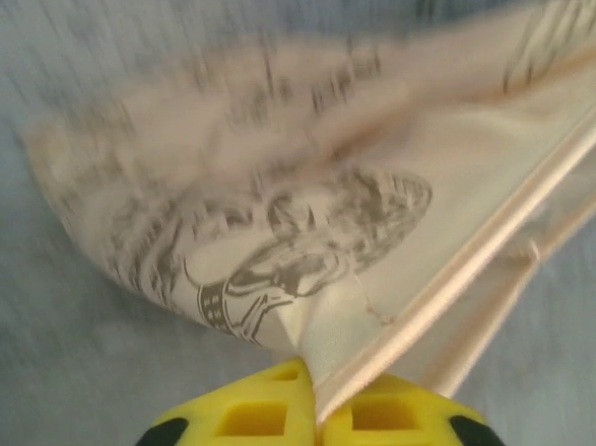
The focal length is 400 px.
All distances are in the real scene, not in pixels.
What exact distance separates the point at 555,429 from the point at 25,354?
45.4cm

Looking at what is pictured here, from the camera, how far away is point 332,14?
0.649 metres

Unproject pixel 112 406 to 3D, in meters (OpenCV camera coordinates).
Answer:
(-0.149, 0.148, 0.319)

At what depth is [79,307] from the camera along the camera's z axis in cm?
36.5

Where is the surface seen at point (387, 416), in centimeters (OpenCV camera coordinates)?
(1.6, 3.5, 7.0)

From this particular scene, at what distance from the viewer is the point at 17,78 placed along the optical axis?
1.410 feet

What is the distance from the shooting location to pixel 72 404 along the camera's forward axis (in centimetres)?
31.9

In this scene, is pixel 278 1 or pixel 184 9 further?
pixel 278 1

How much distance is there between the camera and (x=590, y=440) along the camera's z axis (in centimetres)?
32.2

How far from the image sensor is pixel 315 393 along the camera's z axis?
0.070m

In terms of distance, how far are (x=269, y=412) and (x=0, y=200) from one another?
474 millimetres

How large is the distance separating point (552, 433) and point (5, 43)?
2.044 ft

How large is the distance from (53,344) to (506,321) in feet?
1.363

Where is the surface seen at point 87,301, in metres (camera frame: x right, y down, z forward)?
(-0.193, 0.072, 0.368)

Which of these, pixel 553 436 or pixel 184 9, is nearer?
pixel 553 436

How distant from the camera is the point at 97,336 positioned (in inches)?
13.79

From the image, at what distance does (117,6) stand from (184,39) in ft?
0.302

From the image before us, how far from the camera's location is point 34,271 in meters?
0.382

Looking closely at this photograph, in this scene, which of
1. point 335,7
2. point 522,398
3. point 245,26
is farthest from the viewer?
point 335,7

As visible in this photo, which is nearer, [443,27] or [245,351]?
[245,351]

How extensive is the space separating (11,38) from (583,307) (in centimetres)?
63.5

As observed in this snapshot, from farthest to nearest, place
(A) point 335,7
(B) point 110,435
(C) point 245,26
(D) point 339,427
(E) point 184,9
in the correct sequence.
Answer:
(A) point 335,7 → (C) point 245,26 → (E) point 184,9 → (B) point 110,435 → (D) point 339,427

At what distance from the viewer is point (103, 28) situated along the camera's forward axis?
17.63 inches
